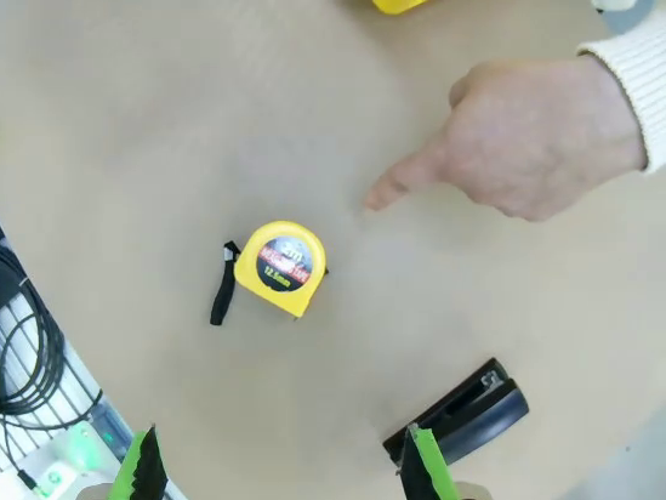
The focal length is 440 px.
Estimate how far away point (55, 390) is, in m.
0.486
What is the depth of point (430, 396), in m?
0.342
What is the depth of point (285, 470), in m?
0.350
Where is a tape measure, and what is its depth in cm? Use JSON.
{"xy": [282, 261], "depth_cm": 30.2}
